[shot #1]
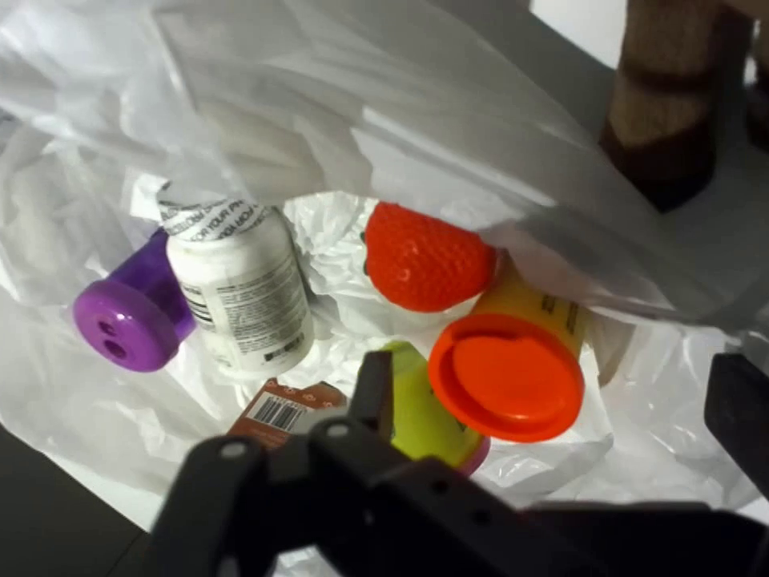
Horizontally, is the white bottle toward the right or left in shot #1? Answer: Left.
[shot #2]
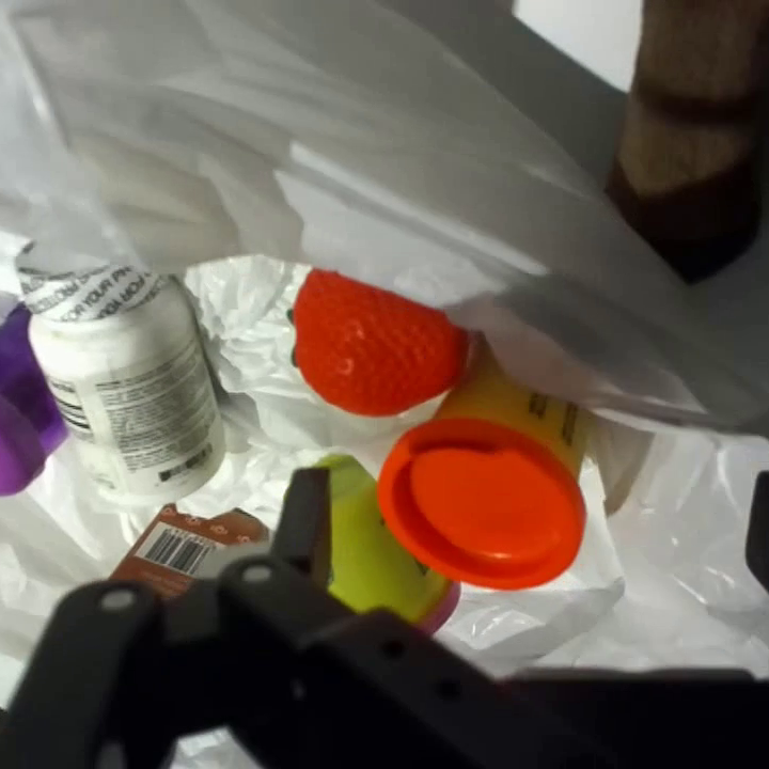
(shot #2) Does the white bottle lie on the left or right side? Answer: Left.
